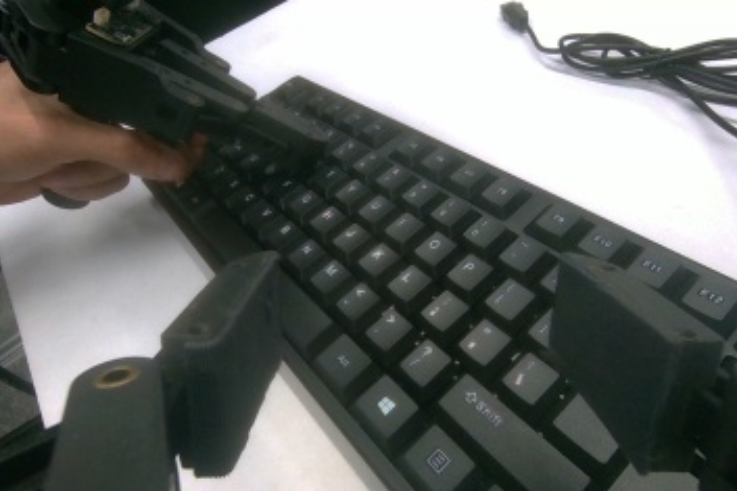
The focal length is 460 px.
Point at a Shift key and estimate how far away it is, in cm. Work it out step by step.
Pixel: (531, 464)
Edges: (495, 465), (527, 426)
Size in the image = sqrt((527 - 495)**2 + (465 - 426)**2) = 50 px
True size ~ 1.5 cm
Distance = focal length * true size / size in the image = 460 * 1.5 / 50 = 13.8 cm
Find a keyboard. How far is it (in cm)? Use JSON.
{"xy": [420, 241], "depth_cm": 19.3}
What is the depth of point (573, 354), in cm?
9.0
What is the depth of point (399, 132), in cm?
24.5
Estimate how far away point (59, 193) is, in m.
0.242
